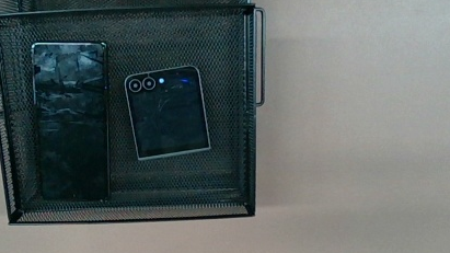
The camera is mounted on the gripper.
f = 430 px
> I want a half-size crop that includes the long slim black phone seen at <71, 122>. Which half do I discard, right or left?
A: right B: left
A: right
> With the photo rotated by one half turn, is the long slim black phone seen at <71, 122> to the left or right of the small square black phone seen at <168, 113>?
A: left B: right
B: right
